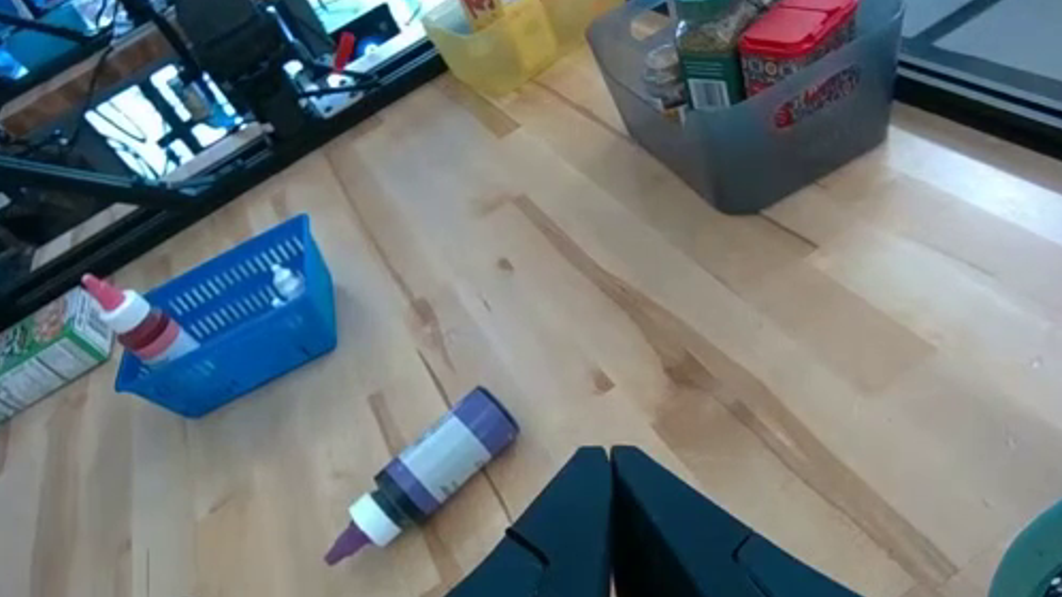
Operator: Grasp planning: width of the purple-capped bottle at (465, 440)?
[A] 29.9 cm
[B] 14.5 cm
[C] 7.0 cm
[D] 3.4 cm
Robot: D
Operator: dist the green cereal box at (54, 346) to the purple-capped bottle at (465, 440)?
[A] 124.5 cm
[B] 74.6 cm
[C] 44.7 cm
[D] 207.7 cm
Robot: C
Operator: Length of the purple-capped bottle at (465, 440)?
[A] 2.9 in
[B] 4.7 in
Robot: B
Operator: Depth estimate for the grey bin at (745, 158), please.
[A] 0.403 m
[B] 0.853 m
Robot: A
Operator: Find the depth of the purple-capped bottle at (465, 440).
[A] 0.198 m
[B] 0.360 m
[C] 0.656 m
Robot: B
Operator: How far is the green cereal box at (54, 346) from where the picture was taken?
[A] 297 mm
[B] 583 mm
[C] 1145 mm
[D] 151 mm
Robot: B
